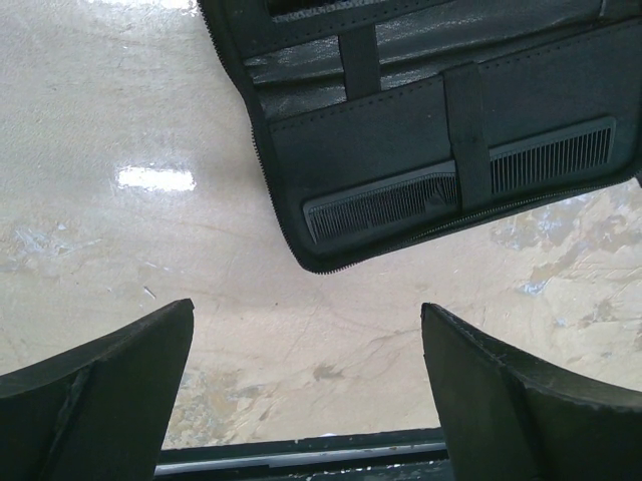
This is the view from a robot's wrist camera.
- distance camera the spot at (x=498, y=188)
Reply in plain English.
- The spot at (x=498, y=188) sits about 227 millimetres away.
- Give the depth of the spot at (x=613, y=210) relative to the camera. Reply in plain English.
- Maybe 260 millimetres.
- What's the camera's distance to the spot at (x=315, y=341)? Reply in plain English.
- 271 millimetres or so.
